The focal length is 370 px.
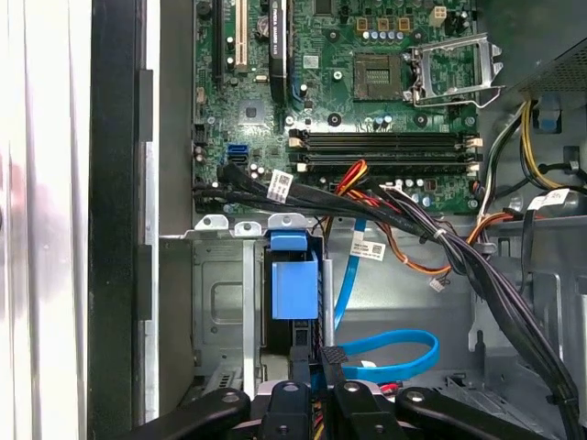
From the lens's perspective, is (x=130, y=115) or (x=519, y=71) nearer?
(x=130, y=115)

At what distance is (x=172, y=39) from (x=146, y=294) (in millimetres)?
179

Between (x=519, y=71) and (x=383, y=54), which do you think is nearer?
(x=519, y=71)

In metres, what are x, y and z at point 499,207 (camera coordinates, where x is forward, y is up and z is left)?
(0.323, 0.015, -0.186)

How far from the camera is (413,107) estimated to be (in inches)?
12.43

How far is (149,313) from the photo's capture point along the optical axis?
154 millimetres

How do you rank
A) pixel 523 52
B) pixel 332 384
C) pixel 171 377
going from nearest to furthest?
pixel 332 384, pixel 171 377, pixel 523 52

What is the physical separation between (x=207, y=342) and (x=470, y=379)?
0.765 ft

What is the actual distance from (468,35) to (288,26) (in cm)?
17.5

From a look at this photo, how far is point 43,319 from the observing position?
1.060 ft

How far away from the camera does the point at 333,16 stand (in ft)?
1.05

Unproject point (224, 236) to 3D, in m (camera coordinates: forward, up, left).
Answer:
(0.177, -0.006, 0.032)

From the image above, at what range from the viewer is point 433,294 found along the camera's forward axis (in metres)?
0.33

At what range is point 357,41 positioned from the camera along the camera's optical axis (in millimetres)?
318

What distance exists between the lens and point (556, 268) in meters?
0.23

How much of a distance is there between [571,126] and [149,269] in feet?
1.24

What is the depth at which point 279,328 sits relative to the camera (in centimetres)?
17.0
